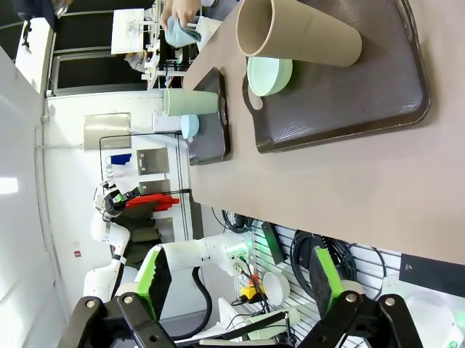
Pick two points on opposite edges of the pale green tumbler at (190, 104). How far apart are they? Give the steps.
Actual size ≈ 7.0 cm
Edges: (190, 90), (190, 114)
Size in the image = 114 − 90 = 24 px
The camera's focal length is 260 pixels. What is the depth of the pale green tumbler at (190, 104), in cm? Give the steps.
Depth = focal length × actual size ÷ size in the image = 260 × 7.0 ÷ 24 = 75.8 cm
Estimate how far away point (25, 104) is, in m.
2.635
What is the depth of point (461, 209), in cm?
21.4
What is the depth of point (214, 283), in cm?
388.7
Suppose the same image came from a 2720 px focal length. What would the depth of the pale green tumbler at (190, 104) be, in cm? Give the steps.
Depth = focal length × actual size ÷ size in the image = 2720 × 7.0 ÷ 24 = 793.3 cm
